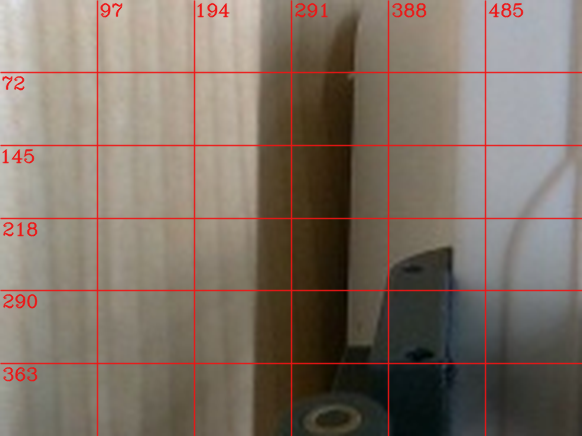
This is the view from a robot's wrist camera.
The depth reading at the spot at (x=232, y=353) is 12 centimeters.
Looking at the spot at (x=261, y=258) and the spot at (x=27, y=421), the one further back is the spot at (x=261, y=258).
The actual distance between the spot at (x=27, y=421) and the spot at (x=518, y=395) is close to 6 centimeters.
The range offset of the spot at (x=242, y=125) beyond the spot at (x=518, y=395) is 5 centimeters.
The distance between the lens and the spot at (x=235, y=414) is 12 centimeters.
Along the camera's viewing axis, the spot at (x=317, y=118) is 14 centimeters out.
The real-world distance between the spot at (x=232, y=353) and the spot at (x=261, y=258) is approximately 2 centimeters.
